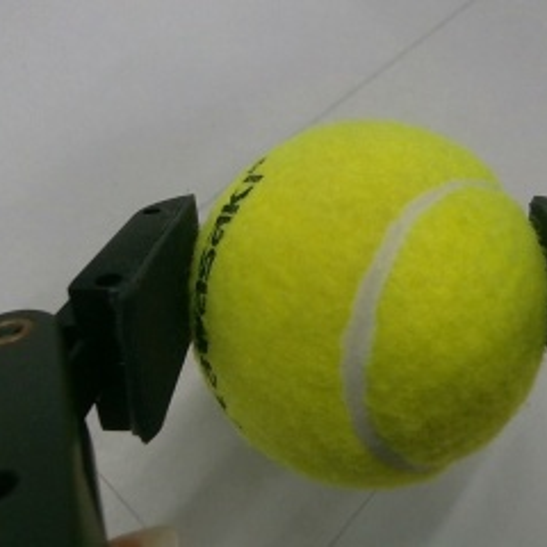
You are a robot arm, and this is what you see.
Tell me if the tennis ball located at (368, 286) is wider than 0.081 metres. No
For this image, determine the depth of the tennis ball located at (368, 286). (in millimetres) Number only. 60
